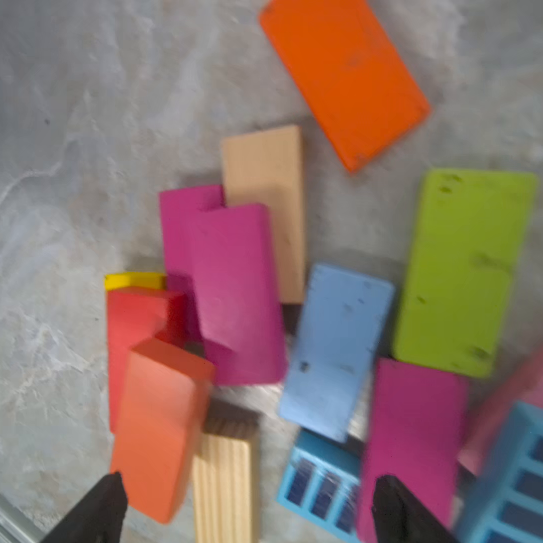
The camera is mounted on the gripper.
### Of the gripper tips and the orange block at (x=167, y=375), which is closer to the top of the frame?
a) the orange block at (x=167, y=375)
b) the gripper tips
a)

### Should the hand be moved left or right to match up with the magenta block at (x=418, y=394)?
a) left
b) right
b)

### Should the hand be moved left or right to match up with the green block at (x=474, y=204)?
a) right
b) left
a)

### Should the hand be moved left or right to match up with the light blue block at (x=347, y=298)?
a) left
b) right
b)

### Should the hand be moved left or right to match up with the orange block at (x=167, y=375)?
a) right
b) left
b)

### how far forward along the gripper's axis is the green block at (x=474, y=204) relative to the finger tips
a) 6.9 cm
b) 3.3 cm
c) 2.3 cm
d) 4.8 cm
d)

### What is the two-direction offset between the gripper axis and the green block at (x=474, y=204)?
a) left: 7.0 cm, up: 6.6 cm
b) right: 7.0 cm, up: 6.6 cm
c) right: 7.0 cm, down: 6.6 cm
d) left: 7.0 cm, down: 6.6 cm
b)

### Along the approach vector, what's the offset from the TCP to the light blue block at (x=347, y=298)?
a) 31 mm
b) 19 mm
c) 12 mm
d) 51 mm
d)

